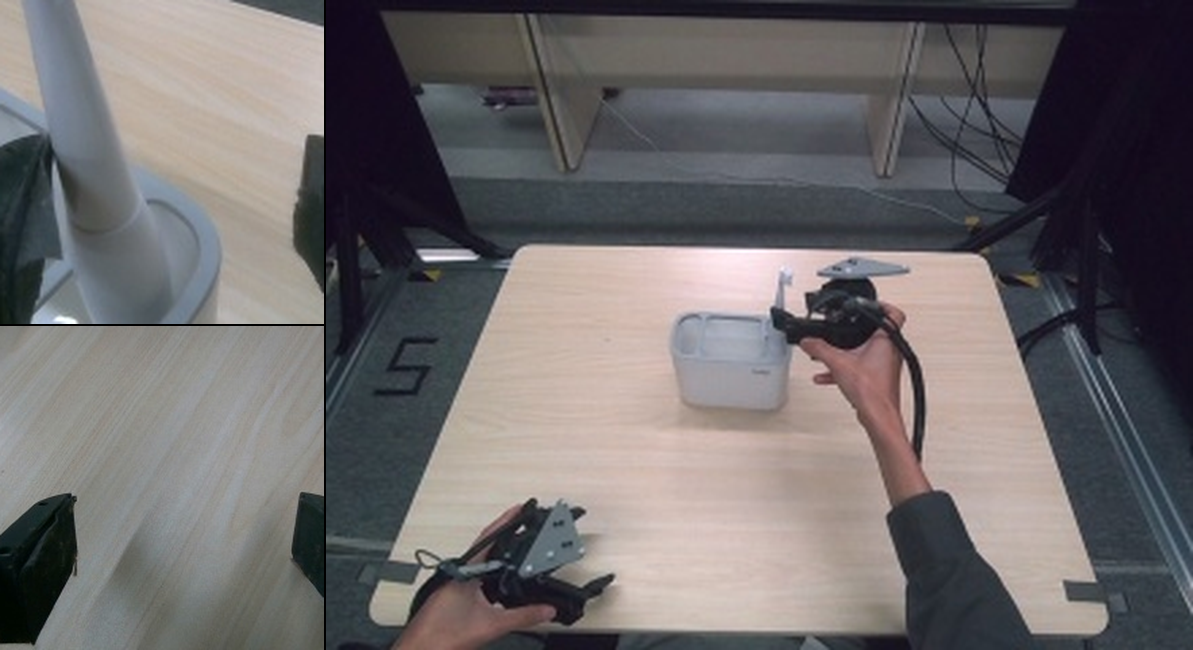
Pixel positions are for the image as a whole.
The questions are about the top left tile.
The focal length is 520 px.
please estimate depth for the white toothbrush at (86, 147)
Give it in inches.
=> 3.1 in
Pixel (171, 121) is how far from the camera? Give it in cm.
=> 33.2 cm
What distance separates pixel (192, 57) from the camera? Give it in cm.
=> 37.1 cm
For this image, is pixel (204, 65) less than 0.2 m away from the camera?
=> no
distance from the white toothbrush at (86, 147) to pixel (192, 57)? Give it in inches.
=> 11.9 in
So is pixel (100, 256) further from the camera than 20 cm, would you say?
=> no
